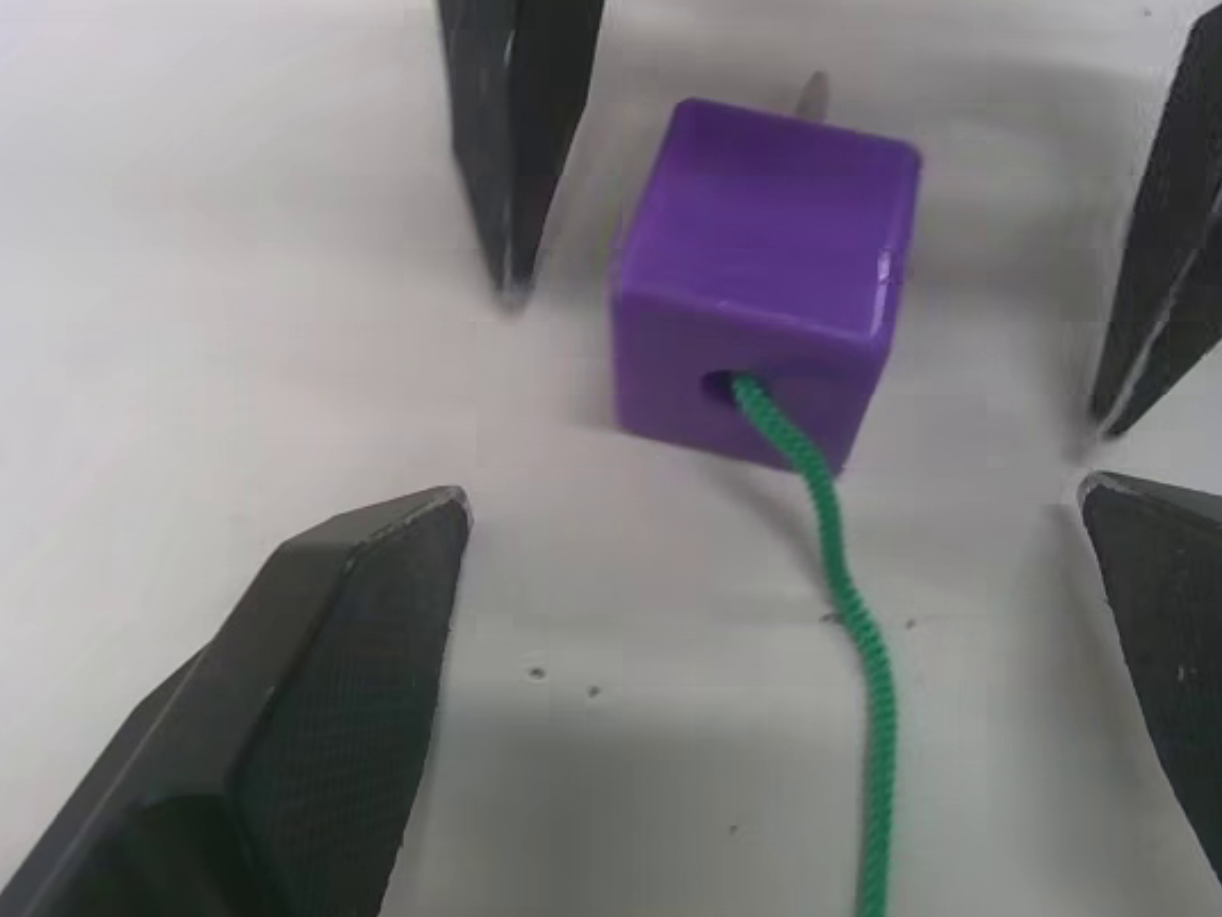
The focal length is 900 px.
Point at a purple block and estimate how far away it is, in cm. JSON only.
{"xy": [764, 261], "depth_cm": 9.0}
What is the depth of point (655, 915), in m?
0.084
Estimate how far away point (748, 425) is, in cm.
10.1
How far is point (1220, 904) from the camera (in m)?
0.084
